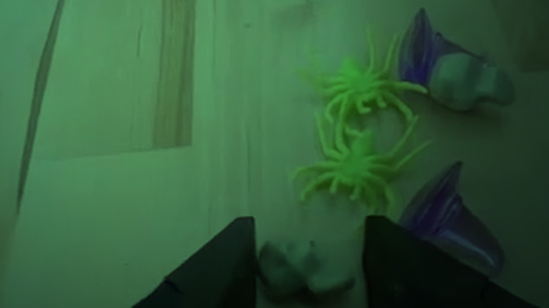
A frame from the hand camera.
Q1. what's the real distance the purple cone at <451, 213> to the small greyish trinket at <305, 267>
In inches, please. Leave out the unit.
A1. 1.4

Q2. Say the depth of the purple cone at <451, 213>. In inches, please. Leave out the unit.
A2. 4.4

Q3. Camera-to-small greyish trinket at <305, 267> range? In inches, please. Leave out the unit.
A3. 4.1

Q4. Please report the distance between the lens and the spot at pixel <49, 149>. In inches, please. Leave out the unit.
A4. 5.1

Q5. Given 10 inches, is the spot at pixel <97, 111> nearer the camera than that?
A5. yep

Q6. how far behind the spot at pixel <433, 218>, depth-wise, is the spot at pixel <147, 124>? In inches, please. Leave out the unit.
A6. 0.9

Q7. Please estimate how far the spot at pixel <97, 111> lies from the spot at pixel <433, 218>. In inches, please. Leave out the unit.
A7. 3.6

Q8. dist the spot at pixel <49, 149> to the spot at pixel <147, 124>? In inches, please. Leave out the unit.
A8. 1.1

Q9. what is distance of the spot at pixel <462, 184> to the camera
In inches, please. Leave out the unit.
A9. 4.6

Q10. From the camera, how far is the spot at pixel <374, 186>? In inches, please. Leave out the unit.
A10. 4.5

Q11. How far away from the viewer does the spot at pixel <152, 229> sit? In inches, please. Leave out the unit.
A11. 4.6

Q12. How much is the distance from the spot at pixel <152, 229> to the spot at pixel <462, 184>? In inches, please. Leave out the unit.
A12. 2.9

